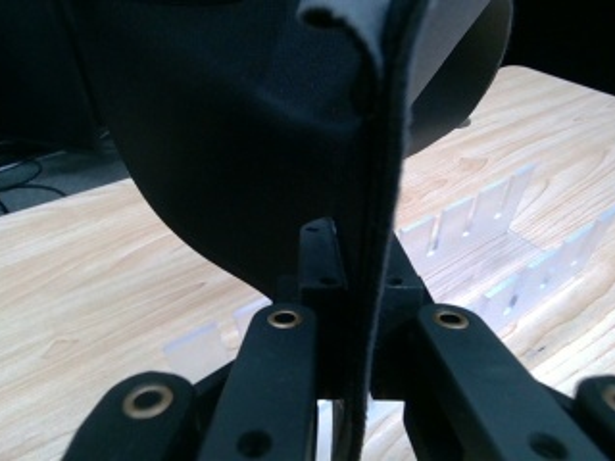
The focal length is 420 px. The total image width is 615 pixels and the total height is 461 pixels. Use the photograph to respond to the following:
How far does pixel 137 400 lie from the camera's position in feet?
0.192

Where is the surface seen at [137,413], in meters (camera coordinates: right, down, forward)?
(-0.023, 0.025, 0.055)

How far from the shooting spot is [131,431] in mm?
53

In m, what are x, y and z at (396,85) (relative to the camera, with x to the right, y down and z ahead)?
(0.013, -0.020, 0.059)

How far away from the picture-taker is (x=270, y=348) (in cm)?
6.7

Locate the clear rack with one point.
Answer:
[510, 250]

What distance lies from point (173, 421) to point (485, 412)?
1.62 inches

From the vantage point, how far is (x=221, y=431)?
0.051 metres

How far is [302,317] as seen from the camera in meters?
0.075

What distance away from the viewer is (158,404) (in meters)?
0.058

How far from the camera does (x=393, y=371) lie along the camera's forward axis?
0.279 feet

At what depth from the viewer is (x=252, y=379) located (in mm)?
61
